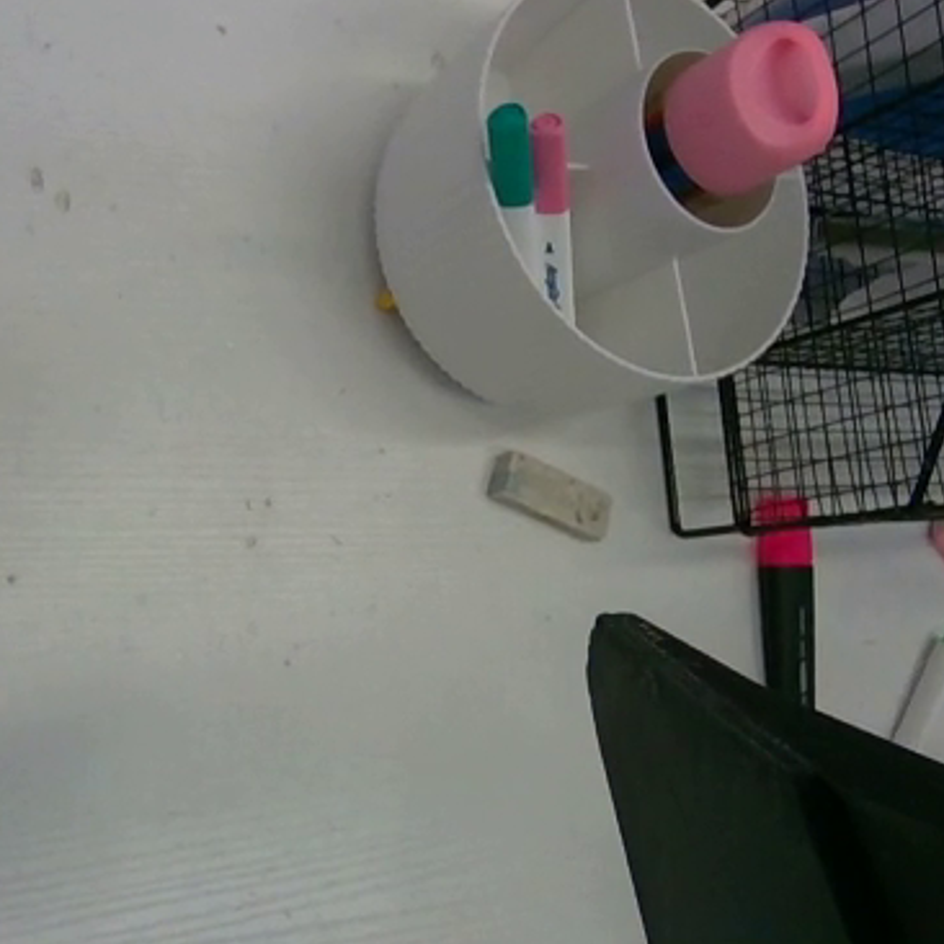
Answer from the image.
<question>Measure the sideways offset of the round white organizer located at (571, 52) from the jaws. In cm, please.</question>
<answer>9.8 cm right</answer>
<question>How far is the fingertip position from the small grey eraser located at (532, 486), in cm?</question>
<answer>27.7 cm</answer>
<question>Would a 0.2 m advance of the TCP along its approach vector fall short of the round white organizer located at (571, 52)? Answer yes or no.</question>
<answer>Yes</answer>
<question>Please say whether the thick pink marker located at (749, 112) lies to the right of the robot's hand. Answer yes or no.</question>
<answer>Yes</answer>
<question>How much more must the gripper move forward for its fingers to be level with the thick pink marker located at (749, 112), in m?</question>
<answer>0.188 m</answer>
